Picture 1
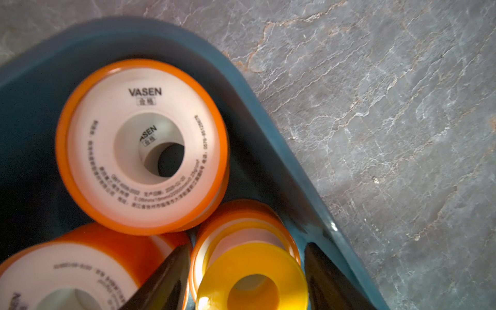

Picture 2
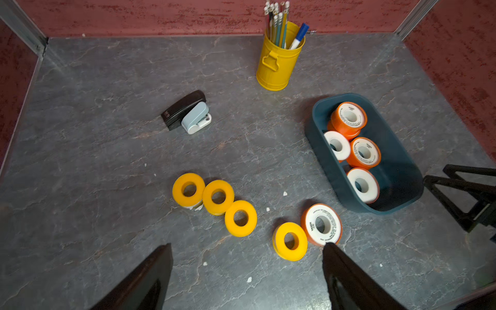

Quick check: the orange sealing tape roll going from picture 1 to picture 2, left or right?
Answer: right
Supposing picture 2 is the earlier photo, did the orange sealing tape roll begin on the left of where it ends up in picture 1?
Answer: no
